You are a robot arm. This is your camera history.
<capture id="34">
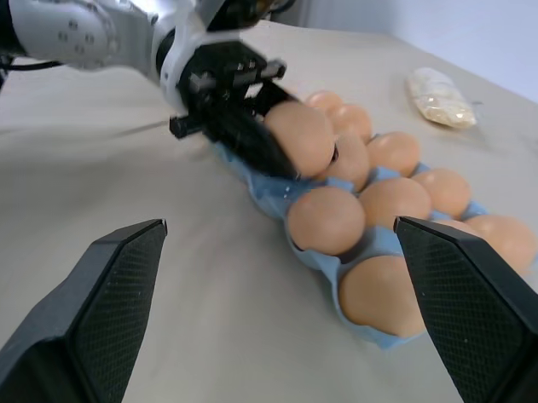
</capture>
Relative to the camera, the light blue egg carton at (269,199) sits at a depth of 236 mm.
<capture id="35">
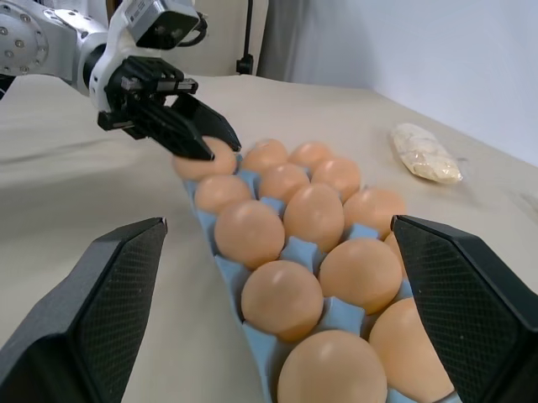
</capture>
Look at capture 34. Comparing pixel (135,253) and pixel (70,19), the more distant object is pixel (70,19).
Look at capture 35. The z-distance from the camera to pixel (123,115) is 263 mm.
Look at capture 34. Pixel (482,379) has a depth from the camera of 66 mm.
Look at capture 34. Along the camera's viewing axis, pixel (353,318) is 178 mm out.
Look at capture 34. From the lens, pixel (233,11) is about 208 mm away.
